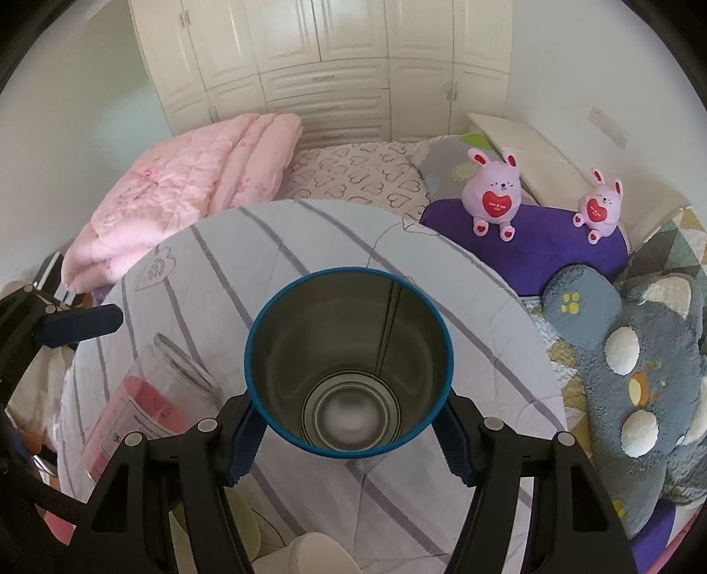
| the cup seen at column 349, row 366 to point column 359, row 419 dist | 1.2 in |
